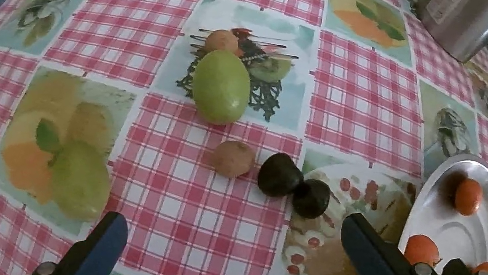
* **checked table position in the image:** (186, 220)
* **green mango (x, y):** (221, 87)
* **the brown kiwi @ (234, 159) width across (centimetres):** 2.8
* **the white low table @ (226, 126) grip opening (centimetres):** can't see any white low table
